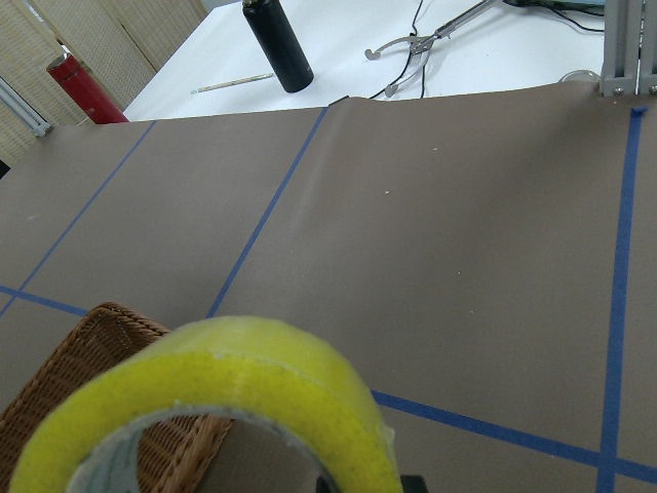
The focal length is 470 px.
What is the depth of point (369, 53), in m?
0.945
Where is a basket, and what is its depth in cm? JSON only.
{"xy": [113, 339], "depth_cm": 53.6}
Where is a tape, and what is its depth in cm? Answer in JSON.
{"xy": [261, 369], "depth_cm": 13.7}
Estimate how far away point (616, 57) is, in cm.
46.7
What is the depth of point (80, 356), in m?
0.519
